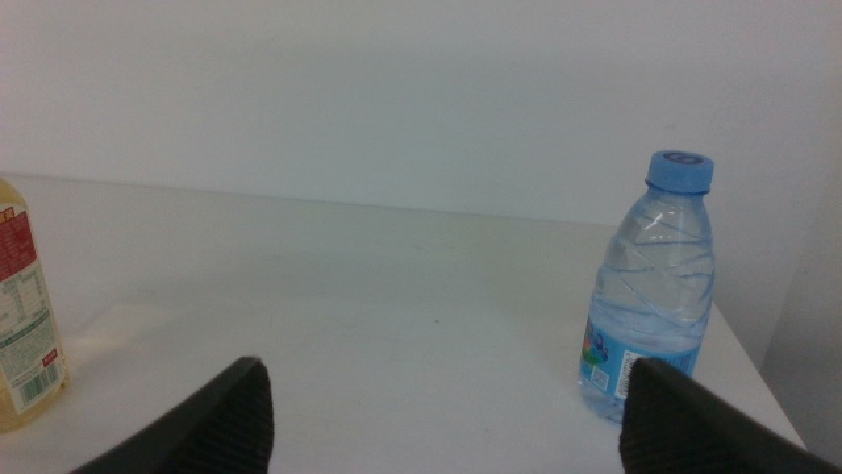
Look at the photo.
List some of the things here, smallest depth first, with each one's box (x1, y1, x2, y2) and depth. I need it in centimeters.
1. blue plastic water bottle: [579, 151, 714, 423], 31.9 cm
2. beige sauce bottle: [0, 179, 68, 432], 33.7 cm

